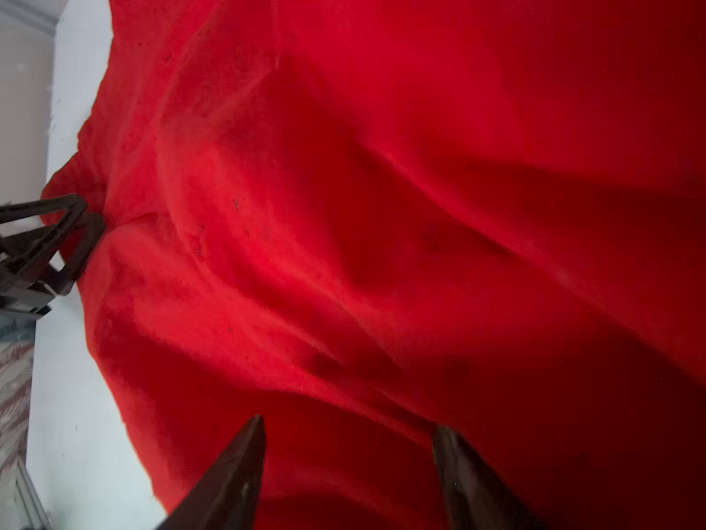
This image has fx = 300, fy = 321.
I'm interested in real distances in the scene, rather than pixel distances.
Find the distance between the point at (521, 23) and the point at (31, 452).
That's roughly 75.9 cm.

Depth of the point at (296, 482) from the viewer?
It's about 11.5 cm away.

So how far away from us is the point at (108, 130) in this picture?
Estimated at 28.3 cm.

